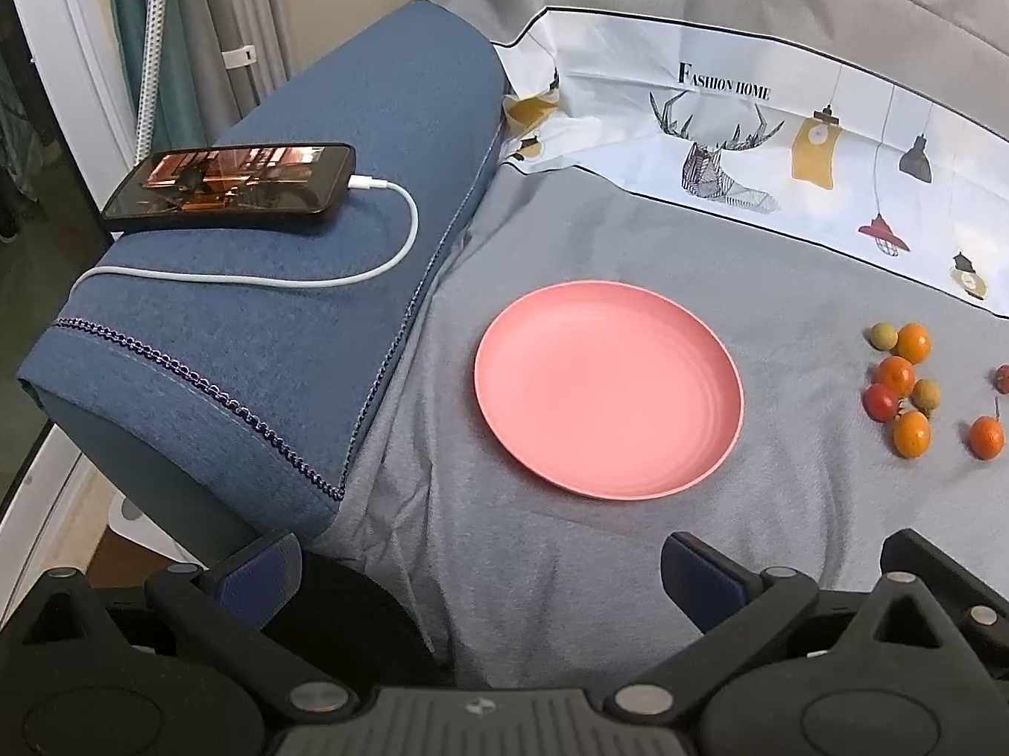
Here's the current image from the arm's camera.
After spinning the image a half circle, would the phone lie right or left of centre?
Right.
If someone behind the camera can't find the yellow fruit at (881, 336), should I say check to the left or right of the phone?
Right.
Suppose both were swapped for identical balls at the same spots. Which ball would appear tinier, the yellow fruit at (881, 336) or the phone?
The yellow fruit.
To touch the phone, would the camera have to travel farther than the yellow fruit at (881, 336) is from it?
No.
